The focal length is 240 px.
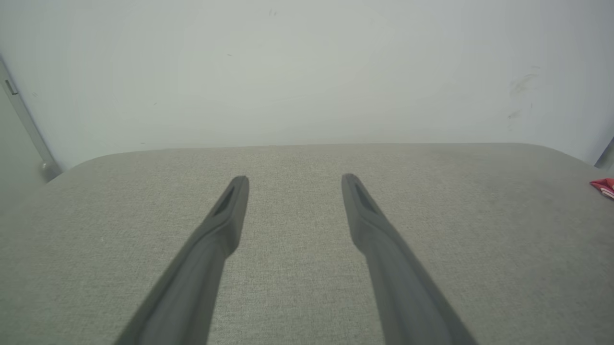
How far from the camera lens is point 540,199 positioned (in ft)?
1.10

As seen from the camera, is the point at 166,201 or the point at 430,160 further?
the point at 430,160

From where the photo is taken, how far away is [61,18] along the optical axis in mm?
494

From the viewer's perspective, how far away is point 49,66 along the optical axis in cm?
53.7

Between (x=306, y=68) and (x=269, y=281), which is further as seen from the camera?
(x=306, y=68)

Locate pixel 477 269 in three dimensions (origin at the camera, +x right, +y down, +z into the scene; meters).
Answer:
(0.177, 0.110, 0.235)

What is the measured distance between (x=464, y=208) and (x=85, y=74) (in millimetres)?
846

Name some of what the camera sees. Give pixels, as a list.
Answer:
- garment (605,186)

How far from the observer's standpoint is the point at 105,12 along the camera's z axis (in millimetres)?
499

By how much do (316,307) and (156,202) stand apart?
24.9cm

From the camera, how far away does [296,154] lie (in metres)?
0.45

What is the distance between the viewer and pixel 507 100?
2.306ft

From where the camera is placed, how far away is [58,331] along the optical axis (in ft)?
0.57

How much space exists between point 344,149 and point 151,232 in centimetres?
35.3

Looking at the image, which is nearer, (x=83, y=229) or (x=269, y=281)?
(x=269, y=281)

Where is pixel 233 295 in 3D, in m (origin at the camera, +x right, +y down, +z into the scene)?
(-0.065, 0.118, 0.207)

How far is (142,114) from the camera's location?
2.024 feet

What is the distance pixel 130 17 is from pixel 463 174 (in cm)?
75.6
